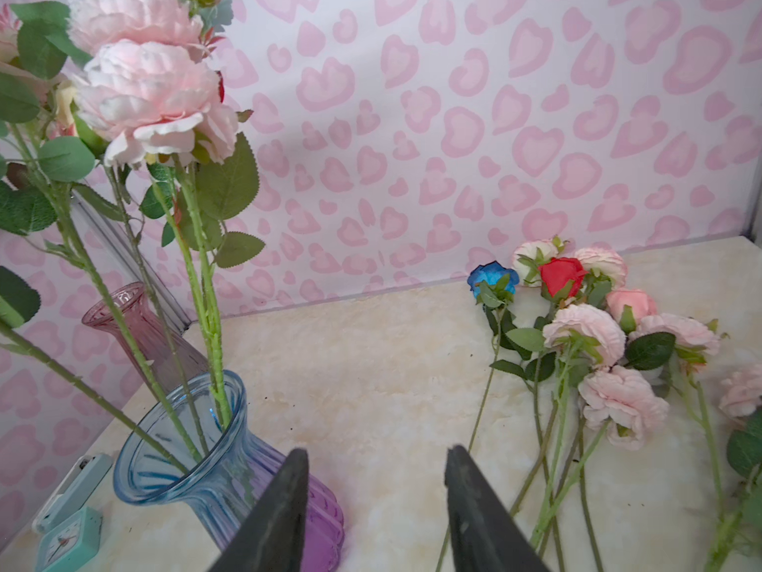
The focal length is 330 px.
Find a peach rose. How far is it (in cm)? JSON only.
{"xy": [616, 393], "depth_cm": 32.7}
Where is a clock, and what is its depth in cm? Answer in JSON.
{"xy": [71, 543], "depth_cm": 43.5}
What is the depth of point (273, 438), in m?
0.493
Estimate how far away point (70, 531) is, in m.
0.454
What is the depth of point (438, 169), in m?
0.571
